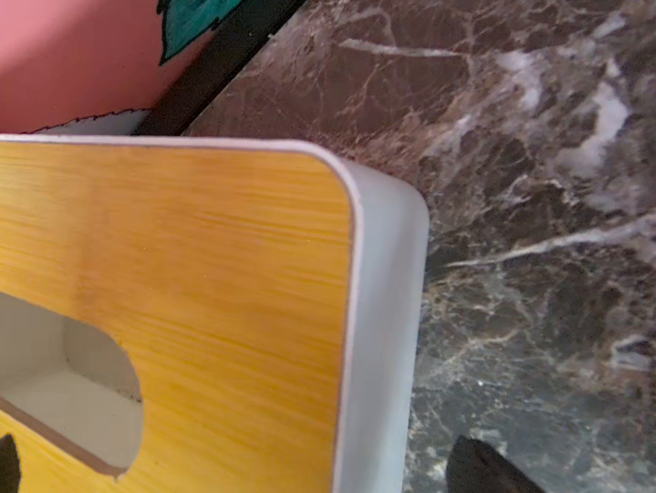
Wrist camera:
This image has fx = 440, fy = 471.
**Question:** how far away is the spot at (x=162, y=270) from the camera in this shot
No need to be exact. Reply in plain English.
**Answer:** Measured from the camera, the spot at (x=162, y=270) is 93 millimetres away.

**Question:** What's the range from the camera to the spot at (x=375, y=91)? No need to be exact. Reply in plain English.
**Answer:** The depth of the spot at (x=375, y=91) is 170 millimetres.

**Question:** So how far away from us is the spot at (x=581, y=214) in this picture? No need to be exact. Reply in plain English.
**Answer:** Seen from the camera, the spot at (x=581, y=214) lies at a depth of 154 millimetres.

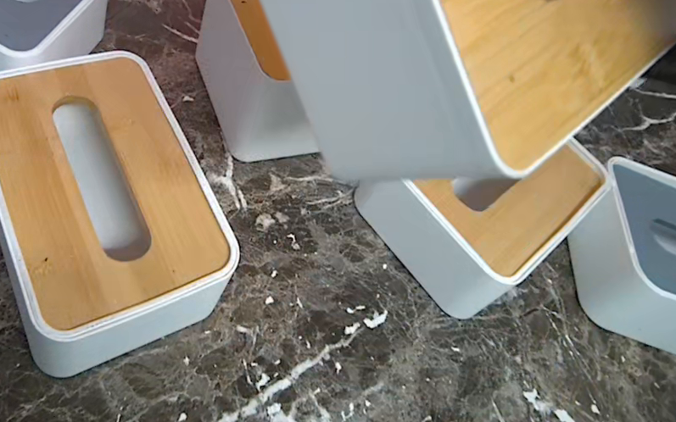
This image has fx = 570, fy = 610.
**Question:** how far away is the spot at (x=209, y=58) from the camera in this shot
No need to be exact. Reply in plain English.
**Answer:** Measured from the camera, the spot at (x=209, y=58) is 458 millimetres away.

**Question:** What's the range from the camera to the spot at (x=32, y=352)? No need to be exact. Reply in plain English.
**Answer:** The depth of the spot at (x=32, y=352) is 304 millimetres.

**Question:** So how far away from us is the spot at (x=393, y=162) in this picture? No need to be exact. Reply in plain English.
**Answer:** Seen from the camera, the spot at (x=393, y=162) lies at a depth of 243 millimetres.

